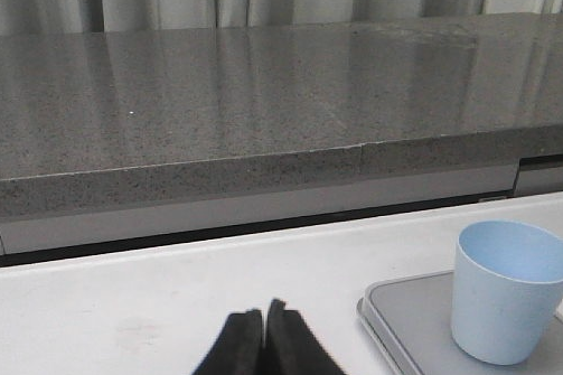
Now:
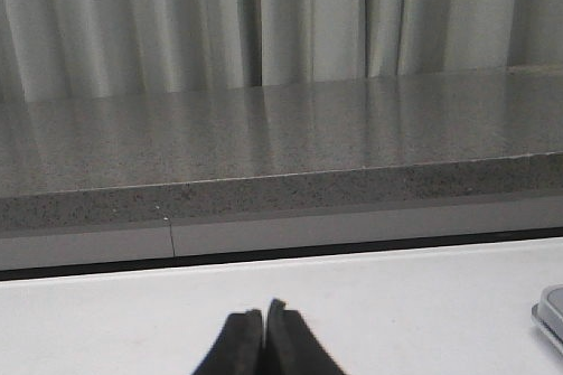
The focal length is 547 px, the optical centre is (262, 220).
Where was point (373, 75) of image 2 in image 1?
[223, 25]
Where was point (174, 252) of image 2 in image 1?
[3, 250]
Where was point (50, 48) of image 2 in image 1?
out of view
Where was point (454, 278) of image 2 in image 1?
[293, 266]
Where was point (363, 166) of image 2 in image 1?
[206, 156]
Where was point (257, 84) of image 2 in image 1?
[99, 29]
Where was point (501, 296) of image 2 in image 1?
[333, 285]
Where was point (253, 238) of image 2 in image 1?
[94, 232]
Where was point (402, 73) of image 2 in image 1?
[253, 23]
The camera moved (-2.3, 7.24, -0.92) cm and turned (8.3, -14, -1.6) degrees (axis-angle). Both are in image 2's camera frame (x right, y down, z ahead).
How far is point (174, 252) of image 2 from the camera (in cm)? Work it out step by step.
In image 1: (3, 250)
Lens distortion: small
With the camera's turn undone = (3, 250) rotated by (-8.3, 14, 1.6) degrees = (148, 320)
Disparity in y = 320 − 252 = 68 px
Pixels from centre = 320 − 220 = 100 px
Depth = (focal length × move down − pixels from centre × move ahead) ÷ disparity = (547 × 7.24 − 100 × (-0.92)) ÷ 68 = (3960.28 − (-92)) ÷ 68 = 4052.28 ÷ 68 = 59.6 cm
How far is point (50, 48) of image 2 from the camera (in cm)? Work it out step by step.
In image 1: out of view, so can't triangulate
Depth by eye ≈ 113.1 cm
